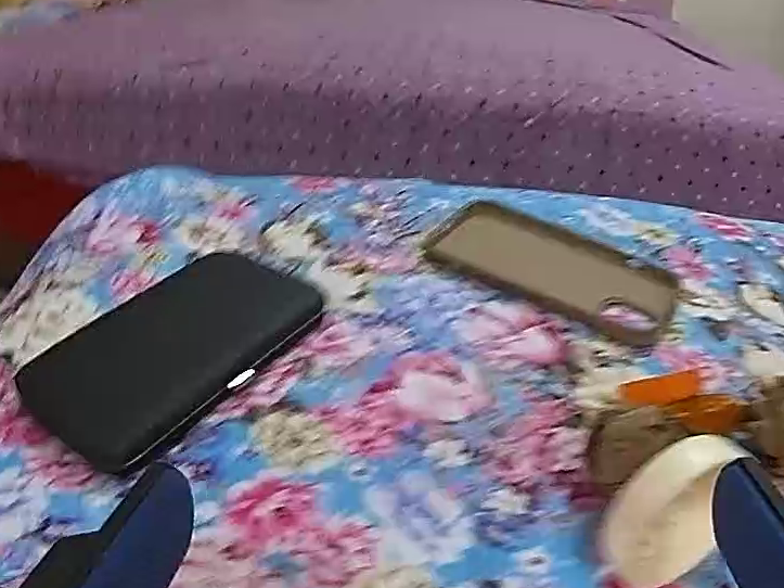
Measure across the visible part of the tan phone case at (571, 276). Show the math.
True span ~ 15.4 cm
Opposite edges: (444, 222), (672, 319)
Span in pixels = sqrt((672 - 444)**2 + (319 - 222)**2) = 248 px
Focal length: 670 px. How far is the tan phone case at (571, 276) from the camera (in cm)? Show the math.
Distance = focal length * true span / span in pixels = 670 * 15.4 / 248 = 41.6 cm
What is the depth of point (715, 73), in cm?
126.5
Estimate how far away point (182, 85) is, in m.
0.945
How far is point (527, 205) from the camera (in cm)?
46.1
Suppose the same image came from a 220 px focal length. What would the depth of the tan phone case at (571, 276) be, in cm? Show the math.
Distance = focal length * true span / span in pixels = 220 * 15.4 / 248 = 13.7 cm
